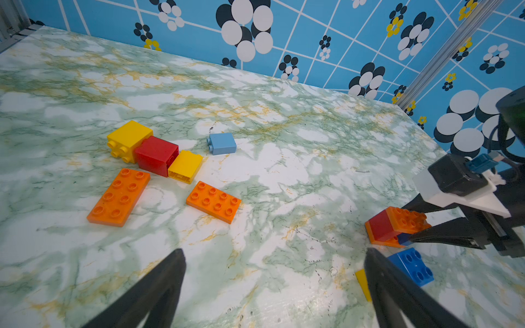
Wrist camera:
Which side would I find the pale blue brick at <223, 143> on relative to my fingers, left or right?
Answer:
Left.
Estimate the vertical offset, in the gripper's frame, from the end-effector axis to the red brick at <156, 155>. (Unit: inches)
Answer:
In the gripper's own frame, the vertical correction needed to align with the red brick at <156, 155> is 0.8 inches down.
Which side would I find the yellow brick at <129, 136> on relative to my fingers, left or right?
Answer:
Left.
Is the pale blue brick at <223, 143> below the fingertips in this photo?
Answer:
No.
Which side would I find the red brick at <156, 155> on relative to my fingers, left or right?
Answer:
Left.
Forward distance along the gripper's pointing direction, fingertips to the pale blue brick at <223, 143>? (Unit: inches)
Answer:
About 8.7 inches, forward only.
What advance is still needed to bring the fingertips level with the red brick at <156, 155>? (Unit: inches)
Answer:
Something like 5.9 inches.
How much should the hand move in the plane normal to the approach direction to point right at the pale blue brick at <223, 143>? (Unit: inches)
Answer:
The gripper should go 3.1 inches left and 1.4 inches down.
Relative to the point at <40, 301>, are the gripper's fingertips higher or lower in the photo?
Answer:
The gripper's fingertips are higher in the photo.
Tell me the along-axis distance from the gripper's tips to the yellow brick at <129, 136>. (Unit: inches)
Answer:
Around 6.4 inches forward.
